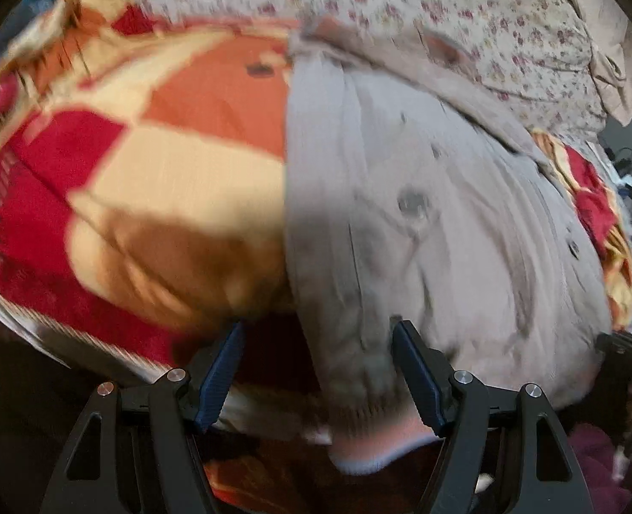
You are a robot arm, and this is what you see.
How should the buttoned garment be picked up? Pinch a fold of the fabric gently and lift slowly so the buttons and cloth don't snag.
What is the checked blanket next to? A pale grey garment
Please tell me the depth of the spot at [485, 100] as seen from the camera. 30.2 cm.
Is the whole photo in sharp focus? No, much of it looks soft and blurry, especially the fabric on the left.
